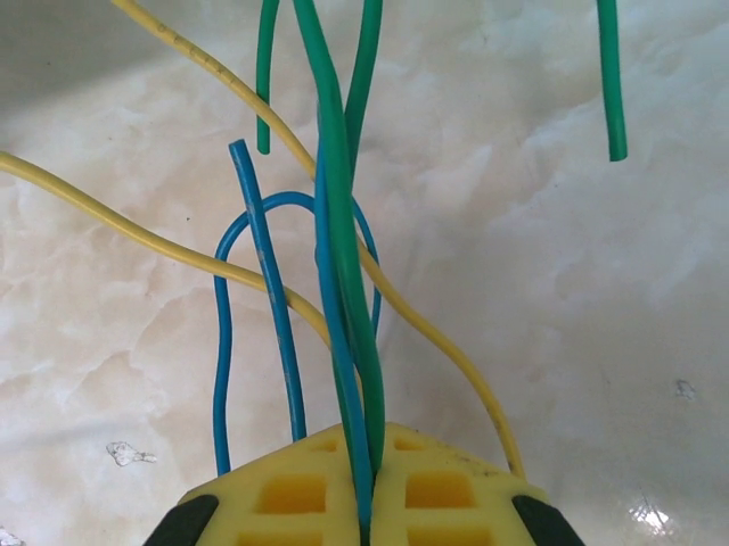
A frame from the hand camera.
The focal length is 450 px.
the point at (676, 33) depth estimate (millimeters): 108
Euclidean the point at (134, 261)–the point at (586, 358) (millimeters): 129
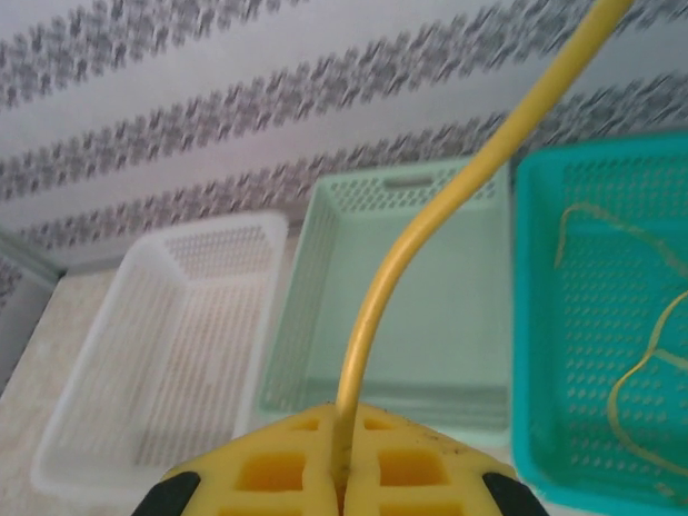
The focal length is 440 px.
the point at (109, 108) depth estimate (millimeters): 567
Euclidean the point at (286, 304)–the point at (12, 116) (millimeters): 462
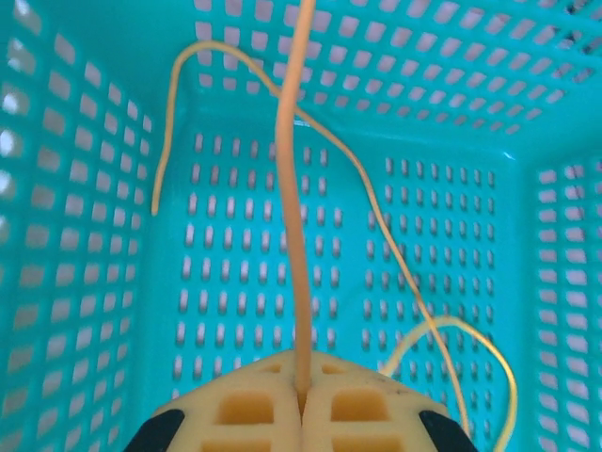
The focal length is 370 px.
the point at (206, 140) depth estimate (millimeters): 178
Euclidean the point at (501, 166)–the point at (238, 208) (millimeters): 149
